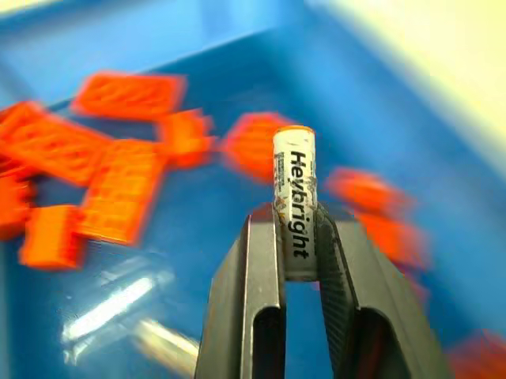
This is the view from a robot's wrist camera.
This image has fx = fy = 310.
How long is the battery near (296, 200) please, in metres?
It's 0.048 metres long.

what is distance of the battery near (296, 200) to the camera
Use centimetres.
It's 9.2 centimetres away.

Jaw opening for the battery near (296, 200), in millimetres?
13 millimetres wide.

